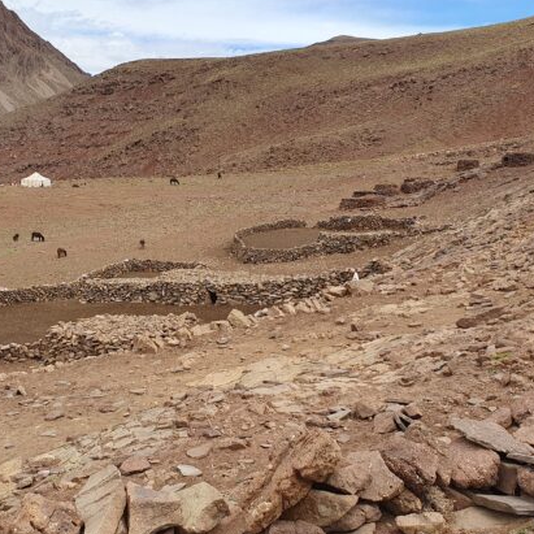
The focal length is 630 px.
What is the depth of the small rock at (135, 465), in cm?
525.4
